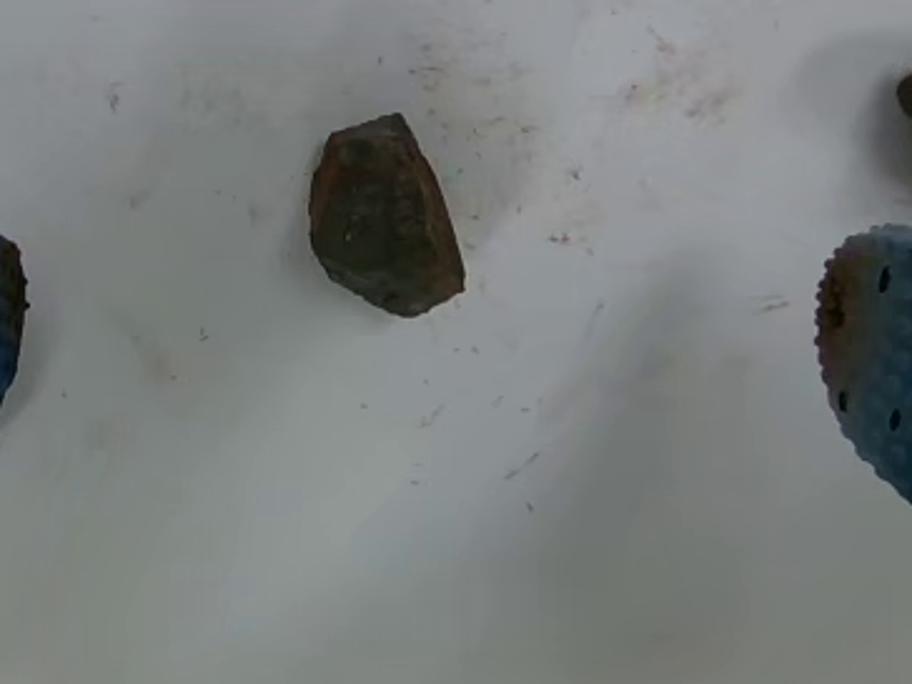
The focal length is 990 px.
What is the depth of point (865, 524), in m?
0.175
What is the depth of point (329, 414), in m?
0.159
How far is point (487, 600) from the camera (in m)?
0.176
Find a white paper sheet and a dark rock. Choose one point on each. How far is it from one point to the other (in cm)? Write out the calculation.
White paper sheet: pixel (284, 660), depth ≈ 17.9 cm
Dark rock: pixel (382, 214), depth ≈ 12.8 cm
Offset in the image plane ≈ 8.0 cm
Depth offset = 17.9 − 12.8 = 5.1 cm
Straight-line distance = √(offset in the image plane² + depth offset²) = √(8.0² + 5.1²) = 9.5 cm
